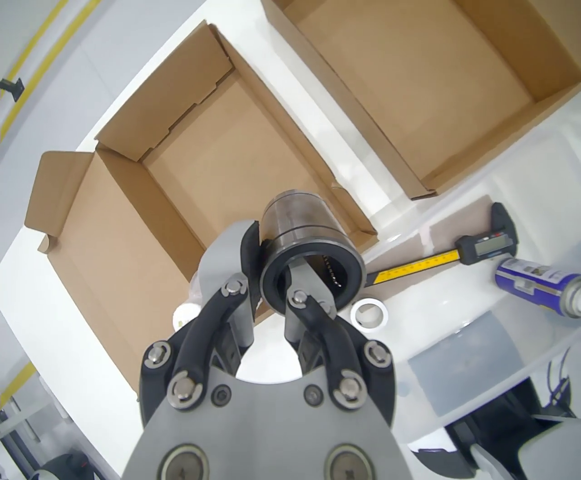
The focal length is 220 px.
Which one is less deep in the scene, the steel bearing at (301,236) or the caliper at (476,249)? the steel bearing
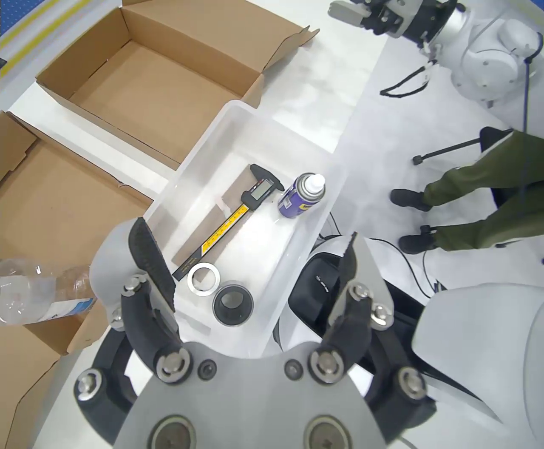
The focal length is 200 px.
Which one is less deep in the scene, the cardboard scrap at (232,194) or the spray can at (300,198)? the spray can
